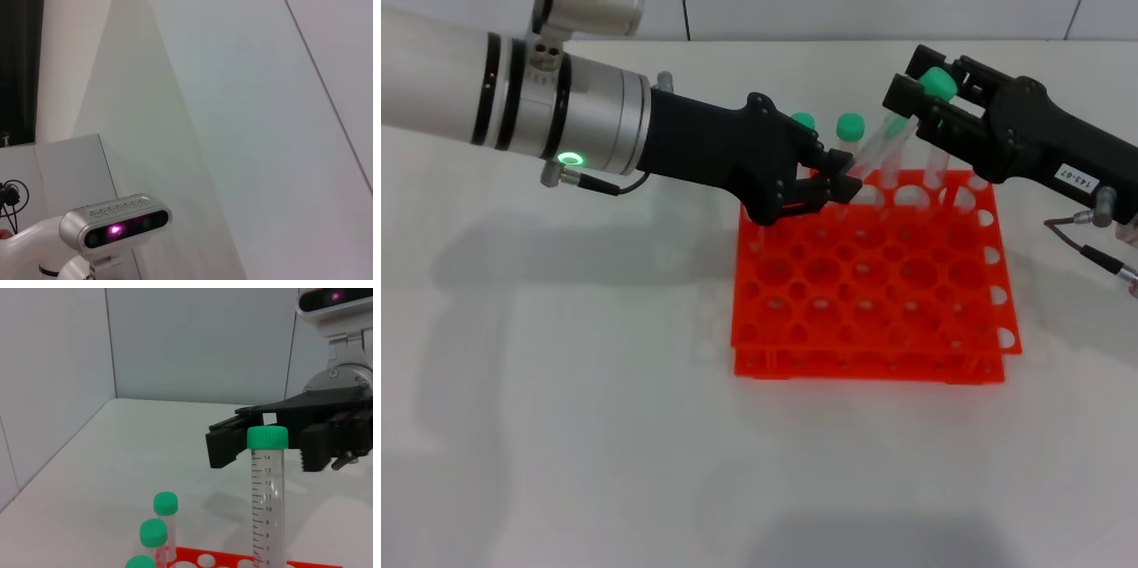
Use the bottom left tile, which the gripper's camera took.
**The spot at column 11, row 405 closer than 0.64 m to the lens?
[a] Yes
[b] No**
a

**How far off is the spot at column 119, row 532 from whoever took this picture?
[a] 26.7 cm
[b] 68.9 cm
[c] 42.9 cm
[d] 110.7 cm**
c

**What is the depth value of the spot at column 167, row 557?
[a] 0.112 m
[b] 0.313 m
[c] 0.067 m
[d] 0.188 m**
b

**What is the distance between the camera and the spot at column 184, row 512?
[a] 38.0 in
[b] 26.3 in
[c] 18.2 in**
c

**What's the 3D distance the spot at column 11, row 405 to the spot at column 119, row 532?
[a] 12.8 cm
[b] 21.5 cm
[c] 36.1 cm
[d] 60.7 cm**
b

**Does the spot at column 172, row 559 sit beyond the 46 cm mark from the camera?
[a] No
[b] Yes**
a

